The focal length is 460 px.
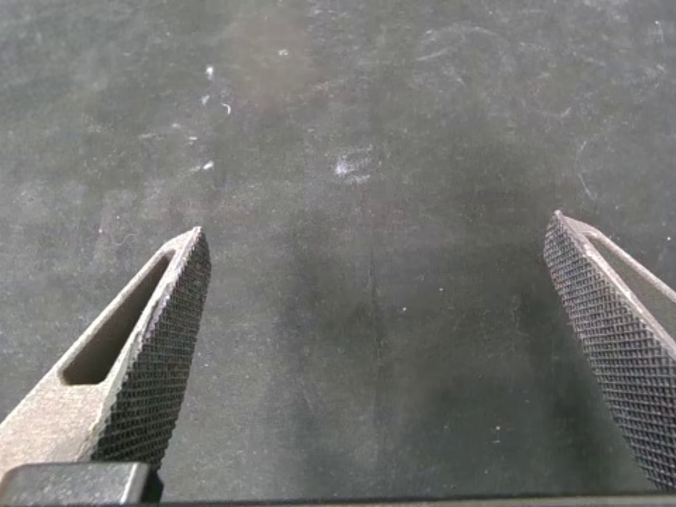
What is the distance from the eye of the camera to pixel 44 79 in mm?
253

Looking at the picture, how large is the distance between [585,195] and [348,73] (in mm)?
133

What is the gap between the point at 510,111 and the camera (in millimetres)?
227

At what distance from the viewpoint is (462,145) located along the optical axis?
0.222 metres

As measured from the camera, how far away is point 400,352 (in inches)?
7.49

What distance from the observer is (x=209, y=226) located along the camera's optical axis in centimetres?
21.5

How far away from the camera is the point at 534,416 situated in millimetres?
179

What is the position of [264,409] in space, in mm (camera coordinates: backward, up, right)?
(-186, -63, -30)

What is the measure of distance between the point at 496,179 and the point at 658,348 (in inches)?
5.69

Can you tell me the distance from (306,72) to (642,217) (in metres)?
0.179

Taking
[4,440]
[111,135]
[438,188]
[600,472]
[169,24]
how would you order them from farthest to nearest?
[169,24] > [111,135] > [438,188] > [600,472] > [4,440]

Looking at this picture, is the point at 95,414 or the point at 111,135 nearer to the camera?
the point at 95,414

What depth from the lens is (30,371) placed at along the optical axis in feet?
0.645

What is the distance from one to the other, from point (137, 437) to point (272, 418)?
10.9 centimetres

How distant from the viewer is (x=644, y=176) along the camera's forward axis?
21.1 cm

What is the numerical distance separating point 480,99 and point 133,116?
182 millimetres

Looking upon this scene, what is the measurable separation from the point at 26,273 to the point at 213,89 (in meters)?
0.129

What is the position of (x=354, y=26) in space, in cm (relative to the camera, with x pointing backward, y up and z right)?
(-25.3, 12.7, 0.9)

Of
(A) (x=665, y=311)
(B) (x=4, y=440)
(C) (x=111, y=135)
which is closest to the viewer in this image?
(B) (x=4, y=440)

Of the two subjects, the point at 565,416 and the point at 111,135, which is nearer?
the point at 565,416

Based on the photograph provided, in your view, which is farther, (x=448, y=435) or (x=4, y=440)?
(x=448, y=435)

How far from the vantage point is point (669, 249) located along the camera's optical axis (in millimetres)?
198

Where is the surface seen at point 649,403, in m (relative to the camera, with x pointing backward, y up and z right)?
(-0.084, -0.028, 0.058)
